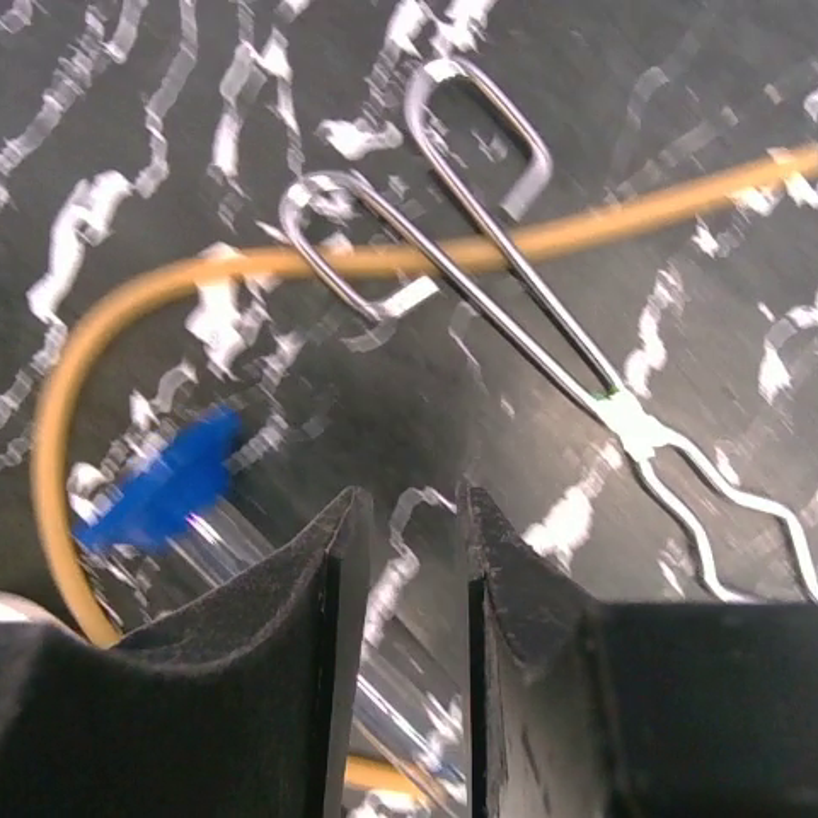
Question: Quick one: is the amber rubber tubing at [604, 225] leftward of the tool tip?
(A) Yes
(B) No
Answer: (B)

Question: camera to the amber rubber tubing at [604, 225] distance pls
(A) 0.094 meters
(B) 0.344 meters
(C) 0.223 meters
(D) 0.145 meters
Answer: (C)

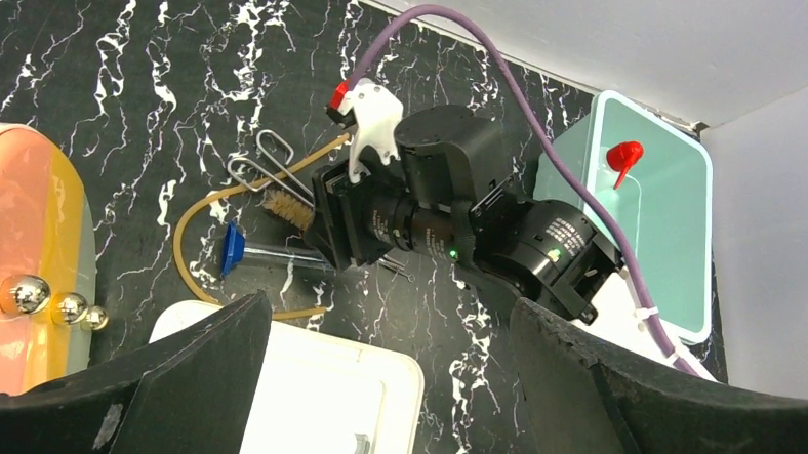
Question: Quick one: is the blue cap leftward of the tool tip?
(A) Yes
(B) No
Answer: (A)

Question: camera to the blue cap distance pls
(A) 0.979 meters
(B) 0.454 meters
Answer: (B)

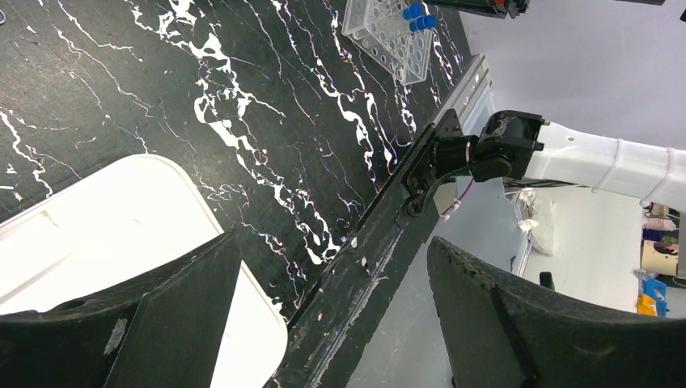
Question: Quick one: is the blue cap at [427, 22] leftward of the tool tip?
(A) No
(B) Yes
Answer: (A)

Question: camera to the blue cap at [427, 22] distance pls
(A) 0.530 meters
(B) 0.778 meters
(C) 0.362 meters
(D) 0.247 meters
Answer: (C)

